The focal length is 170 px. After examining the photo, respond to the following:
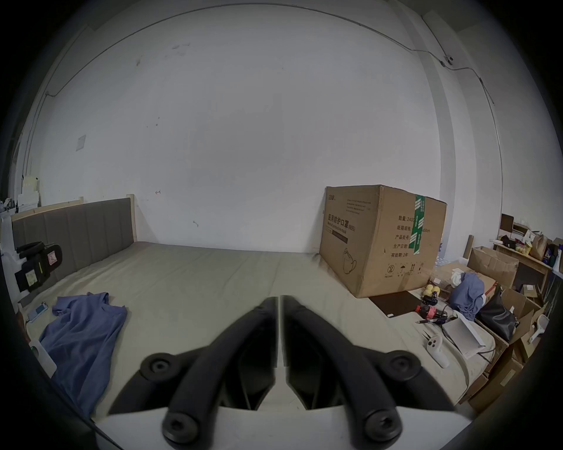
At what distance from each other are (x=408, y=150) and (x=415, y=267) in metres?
1.141

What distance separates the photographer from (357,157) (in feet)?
3.733

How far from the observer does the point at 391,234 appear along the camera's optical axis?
1.993 ft

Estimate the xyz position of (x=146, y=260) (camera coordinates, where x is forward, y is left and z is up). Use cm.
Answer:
(76.6, 79.6, -21.2)

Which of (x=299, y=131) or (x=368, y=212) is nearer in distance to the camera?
(x=368, y=212)

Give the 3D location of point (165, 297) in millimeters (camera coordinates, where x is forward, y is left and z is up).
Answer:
(515, 456, -284)

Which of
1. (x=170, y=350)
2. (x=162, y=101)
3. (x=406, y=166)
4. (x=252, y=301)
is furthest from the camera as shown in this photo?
(x=406, y=166)

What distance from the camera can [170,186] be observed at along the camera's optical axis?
1037mm

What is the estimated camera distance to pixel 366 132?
43.22 inches

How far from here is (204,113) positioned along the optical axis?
0.960 metres

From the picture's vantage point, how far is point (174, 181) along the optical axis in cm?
103.5

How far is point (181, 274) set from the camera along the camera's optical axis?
2.330 feet

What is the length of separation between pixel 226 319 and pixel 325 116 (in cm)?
135.7

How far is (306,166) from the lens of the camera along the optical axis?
44.13 inches

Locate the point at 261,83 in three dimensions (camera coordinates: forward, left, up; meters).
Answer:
(0.952, 0.149, 1.064)

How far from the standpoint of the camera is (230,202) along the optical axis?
1.115m

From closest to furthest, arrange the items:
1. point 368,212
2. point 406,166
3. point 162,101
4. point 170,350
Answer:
1. point 170,350
2. point 368,212
3. point 162,101
4. point 406,166

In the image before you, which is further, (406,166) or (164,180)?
(406,166)

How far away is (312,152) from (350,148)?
12.05 inches

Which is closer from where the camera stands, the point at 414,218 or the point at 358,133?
the point at 414,218

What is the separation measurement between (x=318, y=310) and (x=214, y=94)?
1492 millimetres

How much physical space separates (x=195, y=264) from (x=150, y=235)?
0.633m

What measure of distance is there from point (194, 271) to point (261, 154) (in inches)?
33.18
